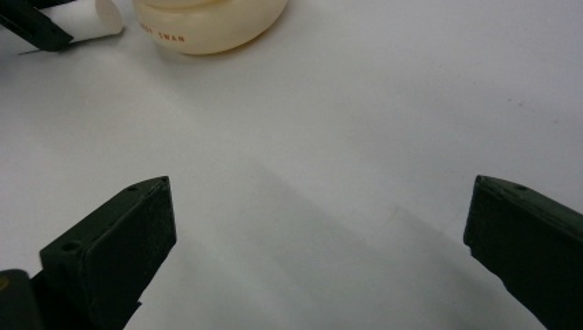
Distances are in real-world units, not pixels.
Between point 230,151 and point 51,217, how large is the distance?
9.6 cm

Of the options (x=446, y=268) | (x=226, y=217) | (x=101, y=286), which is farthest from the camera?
(x=226, y=217)

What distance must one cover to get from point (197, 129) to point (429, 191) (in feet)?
0.391

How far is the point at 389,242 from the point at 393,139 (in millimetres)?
49

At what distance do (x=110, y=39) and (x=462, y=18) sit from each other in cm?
23.7

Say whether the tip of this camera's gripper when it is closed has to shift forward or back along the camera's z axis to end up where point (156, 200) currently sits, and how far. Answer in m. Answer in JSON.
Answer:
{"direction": "back", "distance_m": 0.032}

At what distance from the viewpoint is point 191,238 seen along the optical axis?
0.433ft

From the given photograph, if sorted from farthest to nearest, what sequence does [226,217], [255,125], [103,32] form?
[103,32]
[255,125]
[226,217]

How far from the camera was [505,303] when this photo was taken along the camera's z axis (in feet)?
0.335

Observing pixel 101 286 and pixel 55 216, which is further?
pixel 55 216

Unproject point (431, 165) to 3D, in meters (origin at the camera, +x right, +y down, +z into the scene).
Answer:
(0.062, 0.000, 0.131)

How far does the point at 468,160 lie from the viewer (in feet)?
0.425

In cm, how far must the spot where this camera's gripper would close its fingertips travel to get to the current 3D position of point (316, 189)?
2.2

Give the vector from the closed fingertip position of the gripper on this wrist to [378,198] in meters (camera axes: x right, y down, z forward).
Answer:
(0.029, 0.008, 0.015)

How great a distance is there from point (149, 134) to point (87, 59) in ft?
0.322

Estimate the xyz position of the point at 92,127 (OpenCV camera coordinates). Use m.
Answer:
(-0.118, -0.022, 0.176)

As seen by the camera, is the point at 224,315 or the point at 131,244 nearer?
the point at 131,244

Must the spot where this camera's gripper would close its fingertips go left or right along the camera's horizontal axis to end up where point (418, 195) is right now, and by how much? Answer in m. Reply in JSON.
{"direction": "right", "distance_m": 0.045}

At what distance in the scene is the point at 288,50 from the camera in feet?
0.597

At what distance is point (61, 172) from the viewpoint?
163 mm

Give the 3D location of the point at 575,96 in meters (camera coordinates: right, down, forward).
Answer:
(0.130, -0.031, 0.136)

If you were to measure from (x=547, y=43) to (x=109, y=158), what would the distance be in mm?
239

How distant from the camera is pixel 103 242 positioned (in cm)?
6.1

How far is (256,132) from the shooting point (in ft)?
0.508

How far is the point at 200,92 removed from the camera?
17.6 cm

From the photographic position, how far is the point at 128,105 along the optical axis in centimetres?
18.1

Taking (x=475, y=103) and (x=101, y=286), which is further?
(x=475, y=103)
